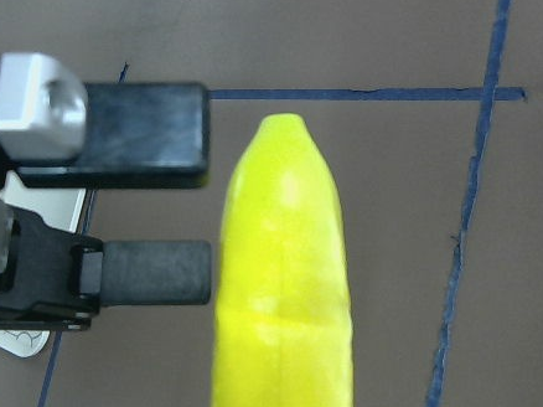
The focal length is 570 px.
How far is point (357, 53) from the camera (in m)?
0.49
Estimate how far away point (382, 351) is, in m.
0.43
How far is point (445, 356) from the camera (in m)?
0.40
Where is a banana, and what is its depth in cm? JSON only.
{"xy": [283, 365], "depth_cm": 13.0}
